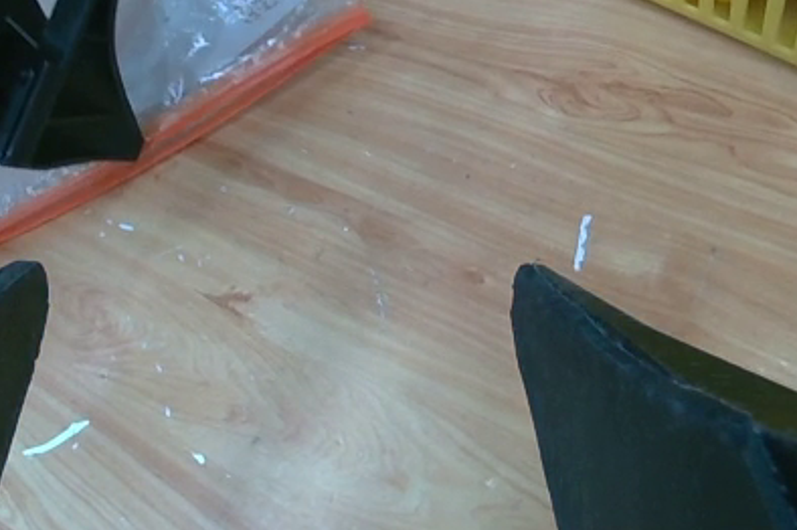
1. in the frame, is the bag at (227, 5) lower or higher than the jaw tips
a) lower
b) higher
b)
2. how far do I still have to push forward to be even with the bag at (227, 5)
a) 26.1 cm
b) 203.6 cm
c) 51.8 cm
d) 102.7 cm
a)
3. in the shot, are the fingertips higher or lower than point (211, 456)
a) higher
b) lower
a)
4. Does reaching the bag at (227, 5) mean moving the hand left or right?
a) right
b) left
b)
